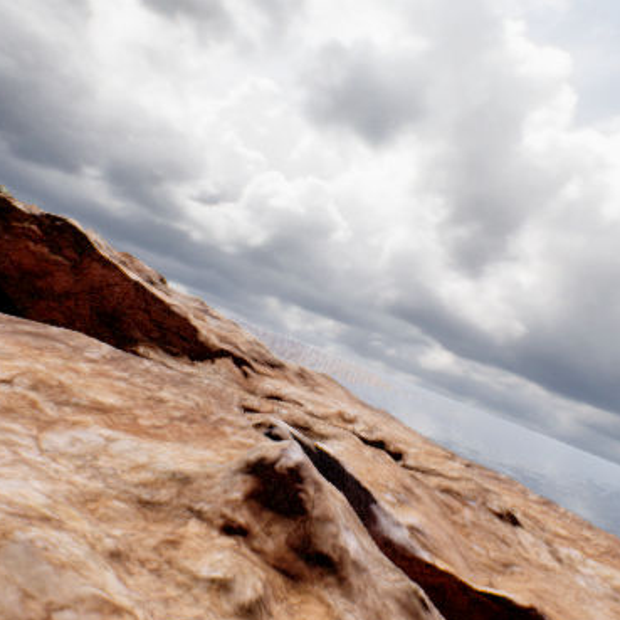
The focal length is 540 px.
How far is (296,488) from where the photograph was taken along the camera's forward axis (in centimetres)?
1853

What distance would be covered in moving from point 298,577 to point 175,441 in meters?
9.00

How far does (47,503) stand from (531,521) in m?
49.4

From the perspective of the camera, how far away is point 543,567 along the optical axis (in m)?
32.8

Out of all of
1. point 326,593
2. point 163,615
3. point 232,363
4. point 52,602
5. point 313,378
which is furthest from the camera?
point 313,378

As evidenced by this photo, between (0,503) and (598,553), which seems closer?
(0,503)

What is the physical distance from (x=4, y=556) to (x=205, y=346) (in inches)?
1495

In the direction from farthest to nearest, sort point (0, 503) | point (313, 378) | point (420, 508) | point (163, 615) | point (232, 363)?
point (313, 378), point (232, 363), point (420, 508), point (0, 503), point (163, 615)

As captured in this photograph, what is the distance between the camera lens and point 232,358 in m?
49.8

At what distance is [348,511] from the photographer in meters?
22.8

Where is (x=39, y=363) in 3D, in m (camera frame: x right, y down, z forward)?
(-12.36, 2.32, 25.59)

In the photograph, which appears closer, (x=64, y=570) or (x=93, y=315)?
(x=64, y=570)

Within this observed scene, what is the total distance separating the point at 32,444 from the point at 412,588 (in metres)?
13.4

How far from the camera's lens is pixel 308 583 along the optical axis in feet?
53.8

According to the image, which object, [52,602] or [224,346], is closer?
[52,602]

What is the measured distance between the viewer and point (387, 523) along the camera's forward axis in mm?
25240

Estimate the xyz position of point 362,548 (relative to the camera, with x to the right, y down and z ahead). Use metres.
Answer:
(1.93, 8.40, 20.24)

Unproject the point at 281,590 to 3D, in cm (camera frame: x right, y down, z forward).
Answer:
(-72, 750, 1556)

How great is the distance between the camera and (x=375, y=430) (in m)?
42.5

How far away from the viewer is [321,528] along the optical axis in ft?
58.9

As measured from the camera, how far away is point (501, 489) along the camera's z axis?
57.8m

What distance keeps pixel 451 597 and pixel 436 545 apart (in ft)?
7.84

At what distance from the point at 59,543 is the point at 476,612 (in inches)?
725
